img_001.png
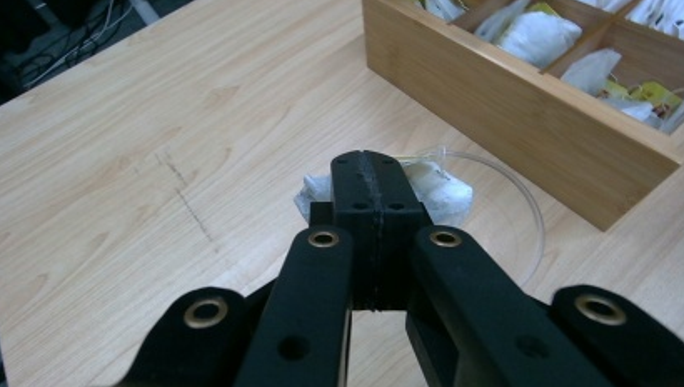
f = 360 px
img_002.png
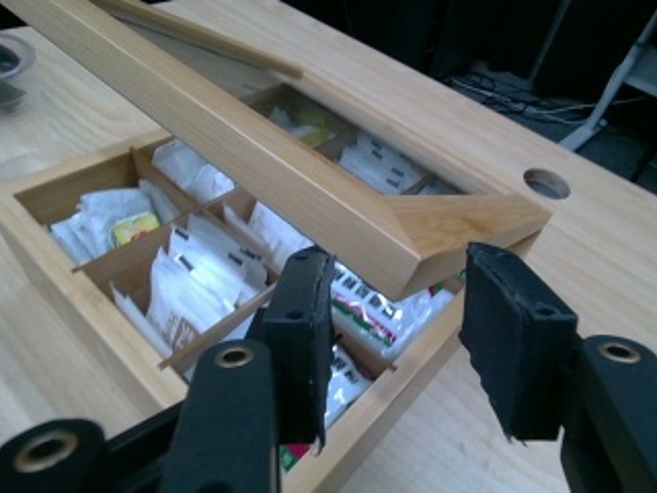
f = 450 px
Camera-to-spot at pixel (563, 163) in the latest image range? About 47.0 centimeters
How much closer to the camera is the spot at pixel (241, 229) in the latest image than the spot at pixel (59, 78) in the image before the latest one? 14.3 centimeters
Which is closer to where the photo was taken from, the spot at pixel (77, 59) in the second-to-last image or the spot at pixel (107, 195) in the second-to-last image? The spot at pixel (107, 195) in the second-to-last image
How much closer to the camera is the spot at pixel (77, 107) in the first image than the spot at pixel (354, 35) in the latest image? 148.6 centimeters
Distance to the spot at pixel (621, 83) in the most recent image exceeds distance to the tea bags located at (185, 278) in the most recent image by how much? About 146.5 centimeters
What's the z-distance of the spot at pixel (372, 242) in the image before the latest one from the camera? About 8.9 centimeters
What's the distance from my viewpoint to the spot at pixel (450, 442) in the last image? About 25.2 centimeters
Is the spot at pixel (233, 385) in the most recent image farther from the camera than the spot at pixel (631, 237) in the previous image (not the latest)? No
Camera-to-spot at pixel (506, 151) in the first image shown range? About 25.6 centimeters
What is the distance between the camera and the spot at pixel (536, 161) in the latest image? About 46.6 centimeters
